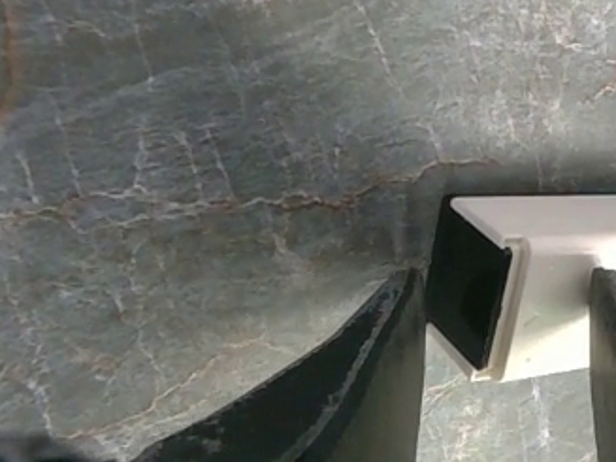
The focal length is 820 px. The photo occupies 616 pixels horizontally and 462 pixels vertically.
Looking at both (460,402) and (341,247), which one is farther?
(460,402)

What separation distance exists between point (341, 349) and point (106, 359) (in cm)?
5.2

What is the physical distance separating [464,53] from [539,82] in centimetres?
1.8

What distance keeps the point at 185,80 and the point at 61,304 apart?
40 mm

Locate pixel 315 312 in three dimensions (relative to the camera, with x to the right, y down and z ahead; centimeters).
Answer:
(0.2, 1.5, 15.4)

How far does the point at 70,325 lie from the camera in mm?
140

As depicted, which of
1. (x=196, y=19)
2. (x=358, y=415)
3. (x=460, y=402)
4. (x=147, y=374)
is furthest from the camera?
(x=460, y=402)

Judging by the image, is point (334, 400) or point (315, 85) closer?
point (334, 400)

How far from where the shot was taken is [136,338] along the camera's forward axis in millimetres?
145

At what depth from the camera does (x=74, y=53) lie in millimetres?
122

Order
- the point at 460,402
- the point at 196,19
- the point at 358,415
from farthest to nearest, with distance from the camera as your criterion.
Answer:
the point at 460,402 → the point at 196,19 → the point at 358,415

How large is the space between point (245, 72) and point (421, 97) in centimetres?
3.1

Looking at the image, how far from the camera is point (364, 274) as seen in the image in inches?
6.08

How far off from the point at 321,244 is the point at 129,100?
4.1 centimetres

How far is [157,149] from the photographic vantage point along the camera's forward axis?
132 mm

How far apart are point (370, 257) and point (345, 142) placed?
2.4 centimetres

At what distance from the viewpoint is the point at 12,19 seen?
0.118 metres

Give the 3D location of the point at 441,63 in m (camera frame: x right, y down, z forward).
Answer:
(0.023, -0.029, 0.141)

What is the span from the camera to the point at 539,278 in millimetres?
137

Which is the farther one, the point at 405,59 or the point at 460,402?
the point at 460,402

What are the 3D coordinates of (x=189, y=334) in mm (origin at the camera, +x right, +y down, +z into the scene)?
(-19, 17, 148)

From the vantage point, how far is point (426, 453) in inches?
7.11

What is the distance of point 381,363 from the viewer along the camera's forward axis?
102 mm
